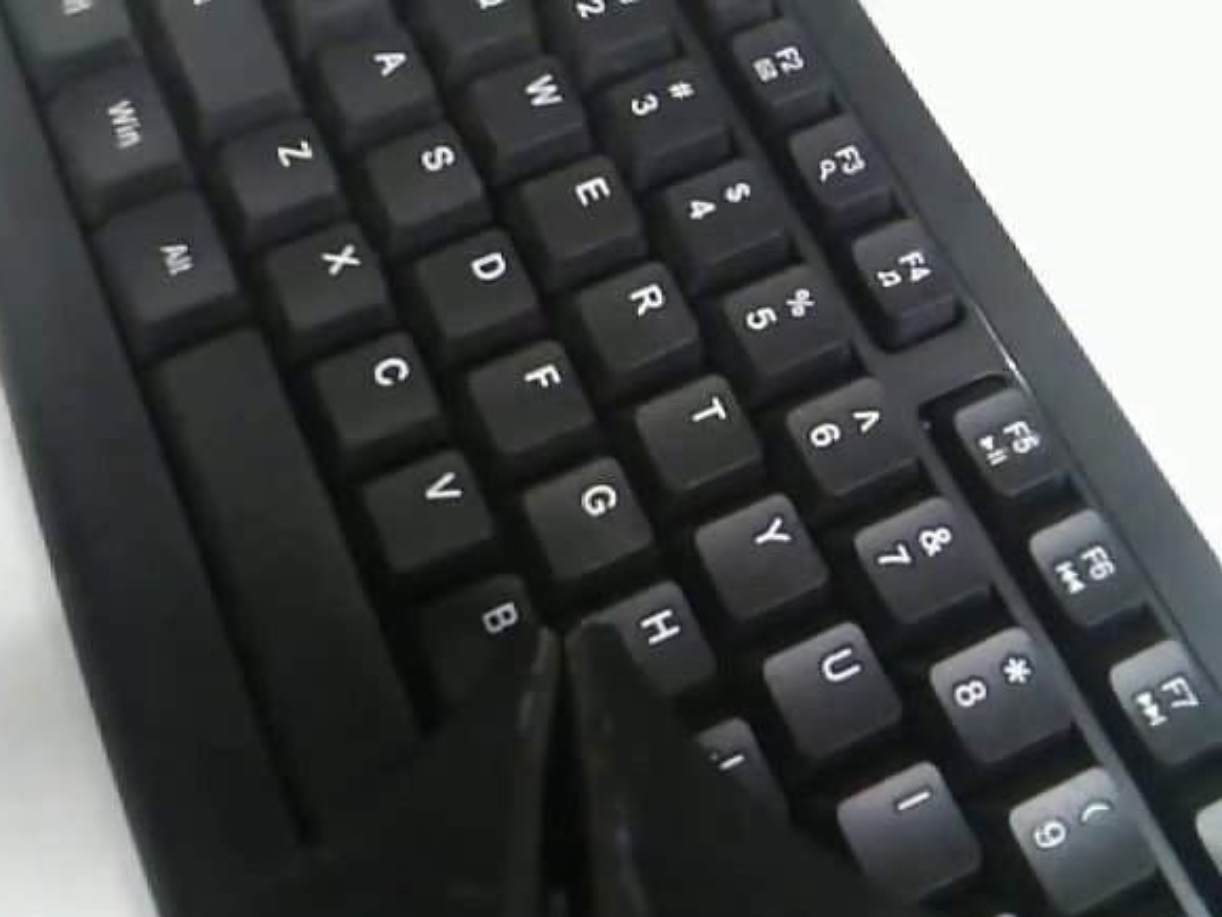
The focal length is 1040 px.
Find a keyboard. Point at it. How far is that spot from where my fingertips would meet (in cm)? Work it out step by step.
Where the fingertips would meet: pixel (560, 756), depth ≈ 12.0 cm
Keyboard: pixel (428, 327), depth ≈ 14.8 cm
Ahead = object depth − fingertip depth = 14.8 − 12.0 = 2.8 cm
Right of the fingertips ≈ -1.8 cm
Down from the fingertips ≈ -5.3 cm
Distance = √(ahead² + right² + down²) = √(2.8² + (-1.8)² + (-5.3)²) = 6.3 cm
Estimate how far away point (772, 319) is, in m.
0.15
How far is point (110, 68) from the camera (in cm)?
16.0
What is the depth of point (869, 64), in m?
0.16
